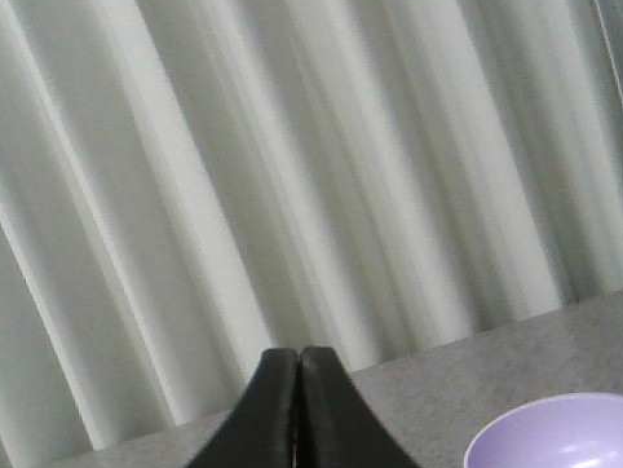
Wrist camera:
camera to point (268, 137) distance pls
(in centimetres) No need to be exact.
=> about 80 centimetres
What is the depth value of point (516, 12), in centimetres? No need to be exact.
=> about 77 centimetres
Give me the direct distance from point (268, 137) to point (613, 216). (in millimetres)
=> about 438 millimetres
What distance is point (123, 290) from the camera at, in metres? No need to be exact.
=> about 0.87 metres
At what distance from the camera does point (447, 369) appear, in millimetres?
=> about 763 millimetres
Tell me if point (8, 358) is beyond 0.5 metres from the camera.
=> yes
